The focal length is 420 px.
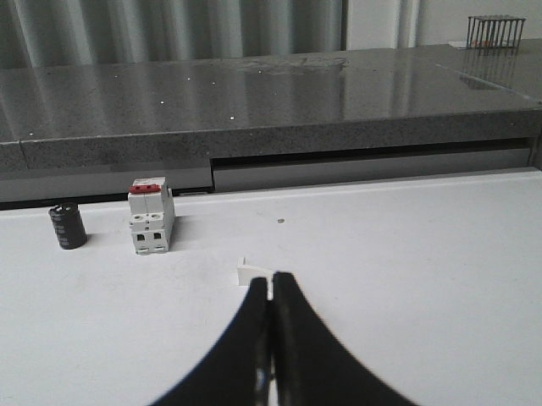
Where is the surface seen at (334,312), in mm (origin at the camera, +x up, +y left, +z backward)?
(-105, -59, -369)

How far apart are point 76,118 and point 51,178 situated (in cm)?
10.0

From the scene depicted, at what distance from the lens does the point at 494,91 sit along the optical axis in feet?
2.12

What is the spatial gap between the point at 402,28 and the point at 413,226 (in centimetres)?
77.2

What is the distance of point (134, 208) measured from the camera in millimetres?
454

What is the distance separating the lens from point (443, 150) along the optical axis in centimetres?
59.9

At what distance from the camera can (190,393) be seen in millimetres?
64

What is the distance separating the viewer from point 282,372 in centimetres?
8.6

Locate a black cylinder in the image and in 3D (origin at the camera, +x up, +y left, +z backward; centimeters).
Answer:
[69,226], at (-3.7, 22.2, -46.8)

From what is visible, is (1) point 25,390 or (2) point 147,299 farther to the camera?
(2) point 147,299

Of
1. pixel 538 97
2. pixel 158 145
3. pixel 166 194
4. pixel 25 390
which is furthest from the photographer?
pixel 538 97

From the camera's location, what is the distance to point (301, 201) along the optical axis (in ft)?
1.83

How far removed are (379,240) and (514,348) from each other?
170mm

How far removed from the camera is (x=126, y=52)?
1.03 meters

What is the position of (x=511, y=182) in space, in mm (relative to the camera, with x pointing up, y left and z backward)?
(15, -335, -581)

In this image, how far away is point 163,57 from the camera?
3.451ft

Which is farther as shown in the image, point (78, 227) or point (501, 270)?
point (78, 227)

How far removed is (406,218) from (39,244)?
1.433ft
